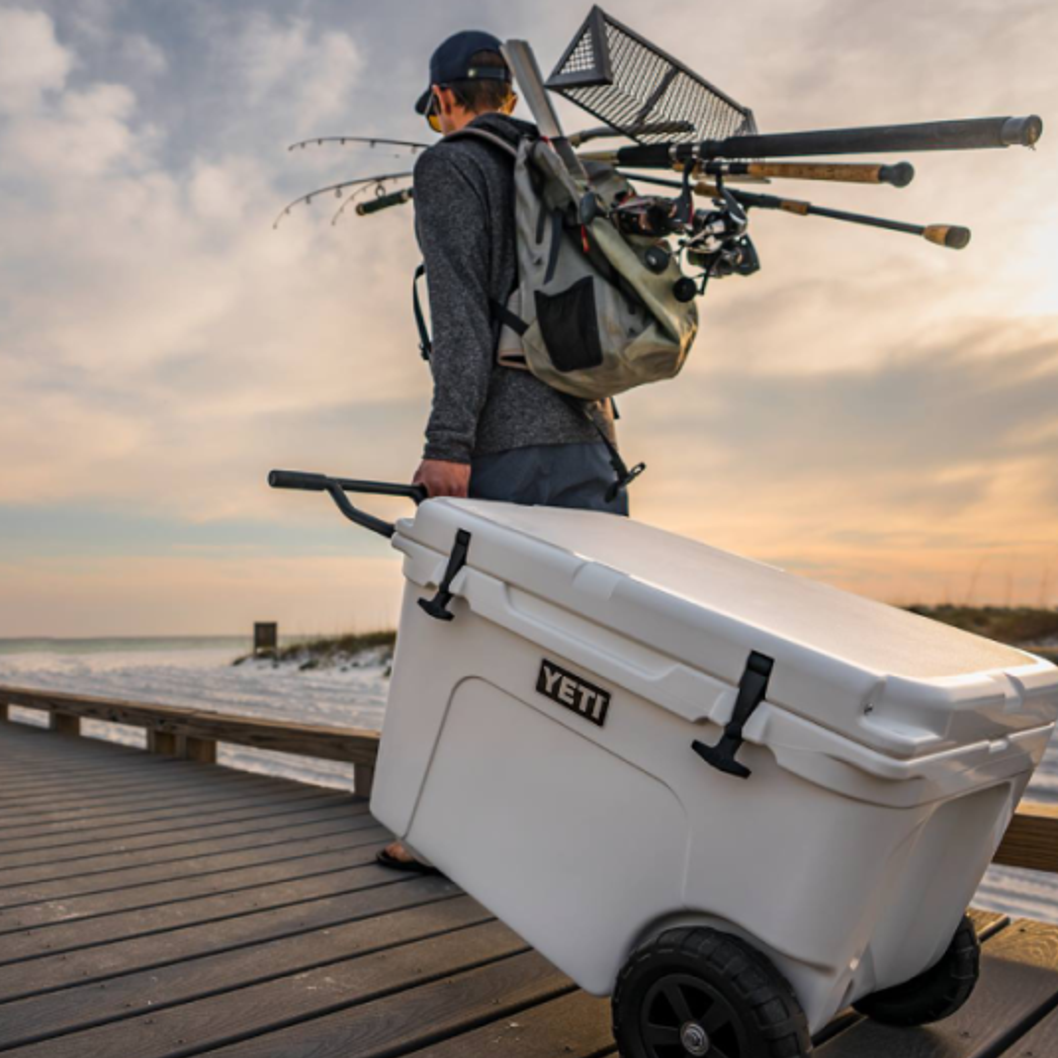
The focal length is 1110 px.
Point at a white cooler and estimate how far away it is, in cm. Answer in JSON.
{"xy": [629, 774], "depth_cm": 122.9}
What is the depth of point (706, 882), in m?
1.16
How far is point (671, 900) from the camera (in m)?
1.19
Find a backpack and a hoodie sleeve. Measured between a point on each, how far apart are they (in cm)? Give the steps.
Backpack: pixel (580, 281), depth ≈ 168.3 cm
Hoodie sleeve: pixel (455, 301), depth ≈ 179.5 cm
Offset across the image ≈ 18.2 cm
Depth offset = 179.5 - 168.3 = 11.2 cm
Straight-line distance = √(offset across the image² + depth offset²) = √(18.2² + 11.2²) = 21.4 cm
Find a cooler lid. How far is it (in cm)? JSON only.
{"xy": [762, 616], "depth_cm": 116.7}
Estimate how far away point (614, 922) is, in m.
1.25
